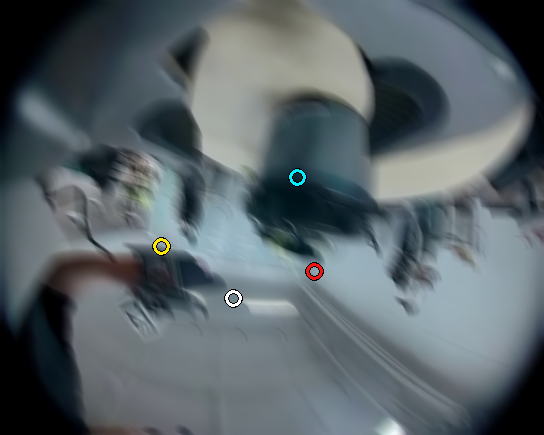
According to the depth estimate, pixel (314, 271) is 4.46 meters from the camera.
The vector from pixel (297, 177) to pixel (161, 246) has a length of 4.82 meters.
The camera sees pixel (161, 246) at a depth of 3.25 meters.
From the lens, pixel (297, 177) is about 0.17 meters away.
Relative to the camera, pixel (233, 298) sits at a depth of 3.79 meters.
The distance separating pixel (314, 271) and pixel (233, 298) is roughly 3.03 meters.
